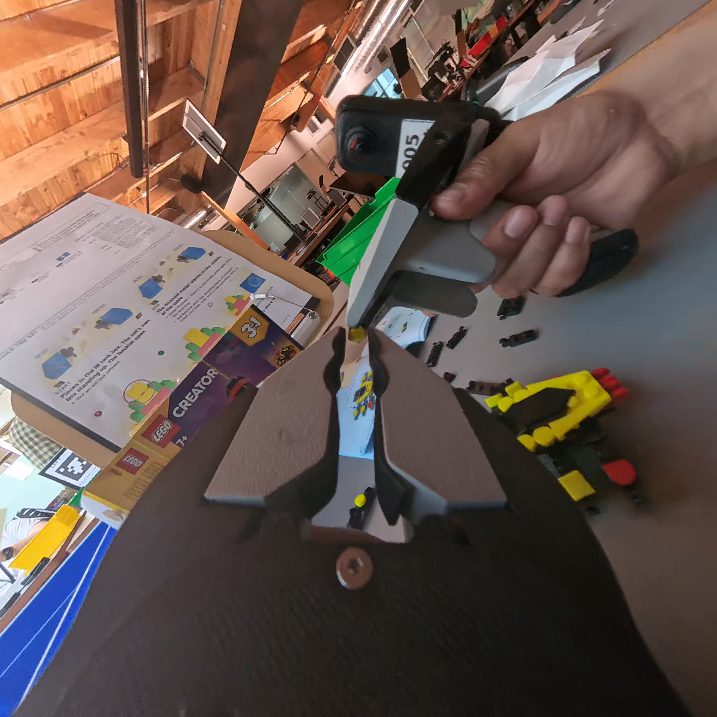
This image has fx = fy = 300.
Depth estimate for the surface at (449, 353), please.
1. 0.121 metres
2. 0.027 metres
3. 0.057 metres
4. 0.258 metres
4
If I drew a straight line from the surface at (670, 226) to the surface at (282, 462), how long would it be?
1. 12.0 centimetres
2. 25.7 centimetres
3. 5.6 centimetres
2
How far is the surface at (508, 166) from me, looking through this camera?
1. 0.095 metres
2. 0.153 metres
2
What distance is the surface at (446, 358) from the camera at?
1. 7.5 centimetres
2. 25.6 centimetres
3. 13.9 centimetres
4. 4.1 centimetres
2
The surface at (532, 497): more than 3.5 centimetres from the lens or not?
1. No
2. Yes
2
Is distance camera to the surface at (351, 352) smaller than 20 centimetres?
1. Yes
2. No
2
